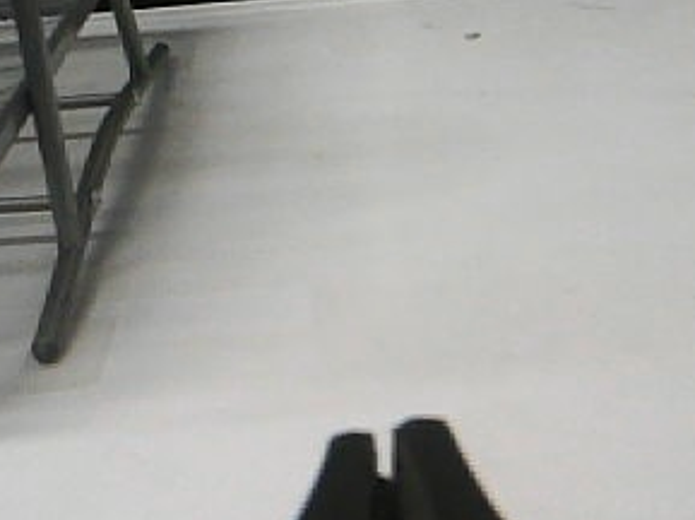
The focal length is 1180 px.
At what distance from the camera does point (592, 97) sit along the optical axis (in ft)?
1.880

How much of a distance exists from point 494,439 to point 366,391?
5.0 cm

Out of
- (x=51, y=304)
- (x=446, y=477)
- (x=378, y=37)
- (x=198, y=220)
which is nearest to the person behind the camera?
(x=446, y=477)

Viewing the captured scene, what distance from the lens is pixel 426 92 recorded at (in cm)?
59.6

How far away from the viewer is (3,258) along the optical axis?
19.80 inches

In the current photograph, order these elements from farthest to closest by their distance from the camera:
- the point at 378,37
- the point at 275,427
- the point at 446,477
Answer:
the point at 378,37 > the point at 275,427 > the point at 446,477

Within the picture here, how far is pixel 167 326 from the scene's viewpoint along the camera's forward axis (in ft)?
1.481

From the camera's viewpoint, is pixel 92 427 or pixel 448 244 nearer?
pixel 92 427

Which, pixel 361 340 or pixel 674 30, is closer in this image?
pixel 361 340

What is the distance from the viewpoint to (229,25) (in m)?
0.695

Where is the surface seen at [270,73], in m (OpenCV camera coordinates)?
(-0.041, -0.100, 0.633)

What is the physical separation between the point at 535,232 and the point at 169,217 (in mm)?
159

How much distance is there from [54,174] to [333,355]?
138 mm

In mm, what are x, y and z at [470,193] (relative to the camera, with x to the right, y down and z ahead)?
(53, -29, 510)

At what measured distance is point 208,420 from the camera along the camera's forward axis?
40.5 centimetres

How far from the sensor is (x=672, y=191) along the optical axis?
0.494 meters

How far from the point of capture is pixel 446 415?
39.4cm

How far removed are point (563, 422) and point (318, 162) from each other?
0.208 meters

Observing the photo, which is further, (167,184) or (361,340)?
(167,184)

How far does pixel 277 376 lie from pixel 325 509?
0.326 metres

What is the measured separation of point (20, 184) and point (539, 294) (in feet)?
0.794

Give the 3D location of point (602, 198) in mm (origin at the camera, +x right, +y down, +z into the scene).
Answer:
(108, -26, 497)

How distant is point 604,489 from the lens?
1.178 feet
